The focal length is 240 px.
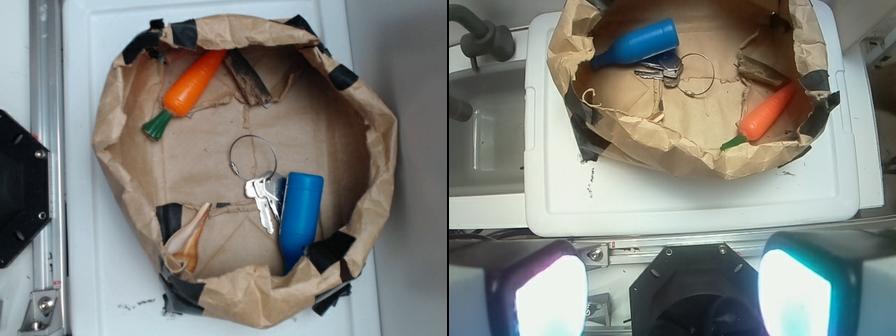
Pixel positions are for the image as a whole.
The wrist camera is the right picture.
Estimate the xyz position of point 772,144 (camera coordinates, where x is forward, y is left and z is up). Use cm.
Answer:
(18.9, -7.8, 1.8)

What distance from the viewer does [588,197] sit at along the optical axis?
29.2 centimetres

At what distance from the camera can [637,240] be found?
288 mm

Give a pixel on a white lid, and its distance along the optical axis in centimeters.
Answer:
(691,202), 28.9 centimeters

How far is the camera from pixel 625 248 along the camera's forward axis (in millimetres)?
288

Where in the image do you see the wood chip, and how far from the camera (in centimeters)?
[759, 70], 29.2 centimeters

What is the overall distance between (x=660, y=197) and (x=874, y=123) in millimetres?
287

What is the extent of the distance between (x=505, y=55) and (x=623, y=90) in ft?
0.59

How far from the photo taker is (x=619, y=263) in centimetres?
28.6

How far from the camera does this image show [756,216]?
11.27 inches

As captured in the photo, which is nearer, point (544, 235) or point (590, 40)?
point (590, 40)

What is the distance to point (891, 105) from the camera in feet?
1.01

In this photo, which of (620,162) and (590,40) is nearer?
(590,40)

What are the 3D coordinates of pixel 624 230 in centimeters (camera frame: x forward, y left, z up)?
(28.7, 5.8, -7.6)

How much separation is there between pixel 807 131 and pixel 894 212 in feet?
0.75

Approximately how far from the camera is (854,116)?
294 mm

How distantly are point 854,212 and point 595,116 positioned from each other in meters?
0.31

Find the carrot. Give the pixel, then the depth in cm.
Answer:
[768, 112], 27.6 cm

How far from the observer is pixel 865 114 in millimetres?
294
